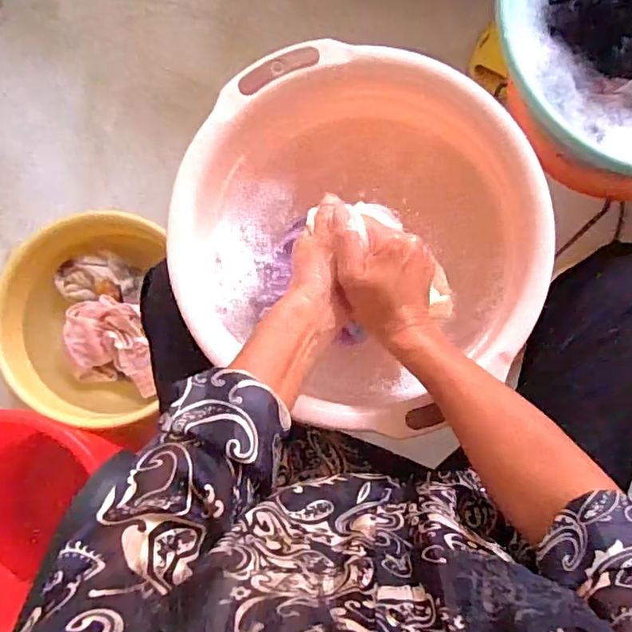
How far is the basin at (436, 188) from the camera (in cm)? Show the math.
Edge pixels: (359, 44), (359, 431)
Real size ≈ 39.6 cm
Apparent size = 431 - 44 = 387 px
Focal length ≈ 550 px
Distance from the camera = focal length × real size / apparent size = 550 × 39.6 / 387 = 56.3 cm
